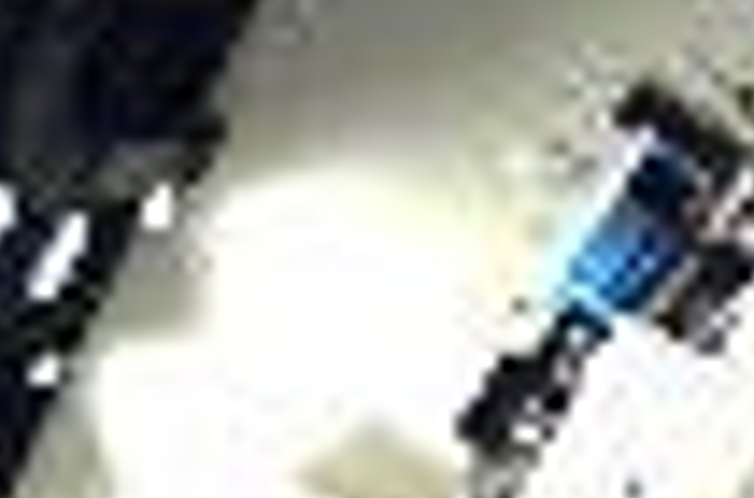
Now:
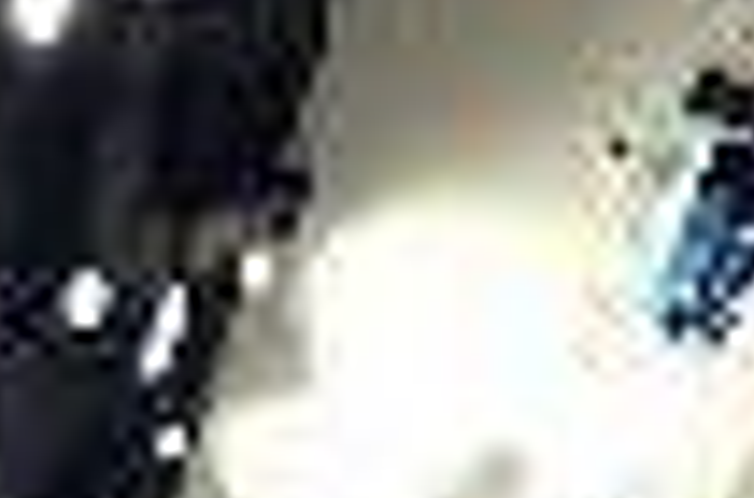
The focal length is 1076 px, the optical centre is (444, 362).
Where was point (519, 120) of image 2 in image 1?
[438, 104]
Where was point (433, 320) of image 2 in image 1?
[327, 285]
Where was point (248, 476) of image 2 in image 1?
[119, 414]
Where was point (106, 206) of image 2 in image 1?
[26, 121]
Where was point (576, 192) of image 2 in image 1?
[485, 183]
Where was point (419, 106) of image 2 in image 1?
[342, 72]
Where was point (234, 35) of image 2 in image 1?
out of view
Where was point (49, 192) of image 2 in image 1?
out of view
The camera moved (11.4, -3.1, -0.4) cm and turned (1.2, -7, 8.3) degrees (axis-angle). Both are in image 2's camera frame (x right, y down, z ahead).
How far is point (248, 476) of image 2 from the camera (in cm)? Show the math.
In image 1: (119, 414)
Lens distortion: too large to triangulate
Estimated depth ≈ 725.9 cm
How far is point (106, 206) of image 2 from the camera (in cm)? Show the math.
In image 1: (26, 121)
Lens distortion: too large to triangulate
Estimated depth ≈ 533.0 cm
